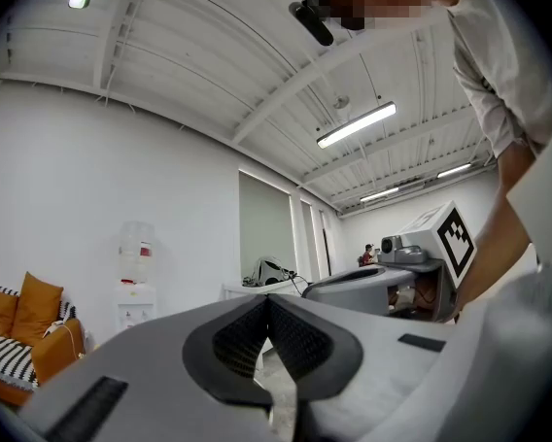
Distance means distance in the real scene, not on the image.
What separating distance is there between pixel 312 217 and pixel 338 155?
5.925 feet

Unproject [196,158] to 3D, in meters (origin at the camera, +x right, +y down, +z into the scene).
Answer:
(-1.029, -0.820, 1.677)

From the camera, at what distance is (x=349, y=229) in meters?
5.23

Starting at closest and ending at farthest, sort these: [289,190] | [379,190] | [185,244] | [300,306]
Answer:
[300,306] → [185,244] → [289,190] → [379,190]

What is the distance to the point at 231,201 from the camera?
6.443 feet

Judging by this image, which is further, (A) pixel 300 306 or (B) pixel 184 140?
(B) pixel 184 140

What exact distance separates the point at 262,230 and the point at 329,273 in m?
2.77

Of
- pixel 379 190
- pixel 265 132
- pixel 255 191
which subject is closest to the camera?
pixel 265 132

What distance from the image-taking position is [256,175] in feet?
8.36

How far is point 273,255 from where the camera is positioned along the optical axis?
2.46 metres

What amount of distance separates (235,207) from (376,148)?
2824 millimetres

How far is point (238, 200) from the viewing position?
6.776 feet

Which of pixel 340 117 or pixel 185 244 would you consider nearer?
pixel 185 244

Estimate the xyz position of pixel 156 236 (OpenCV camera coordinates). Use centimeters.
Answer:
(-112.2, 15.1, 114.0)

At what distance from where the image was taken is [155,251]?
3.612 ft

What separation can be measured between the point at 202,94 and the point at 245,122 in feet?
2.22

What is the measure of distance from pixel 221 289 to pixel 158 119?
2279 millimetres

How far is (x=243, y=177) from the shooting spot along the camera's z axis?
7.914 feet

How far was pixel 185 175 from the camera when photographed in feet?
4.96

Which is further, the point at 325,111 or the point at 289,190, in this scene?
the point at 289,190

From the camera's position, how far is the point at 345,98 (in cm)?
130.4

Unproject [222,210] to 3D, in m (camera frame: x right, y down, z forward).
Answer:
(-0.692, -0.138, 1.806)

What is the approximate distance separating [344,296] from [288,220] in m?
3.02
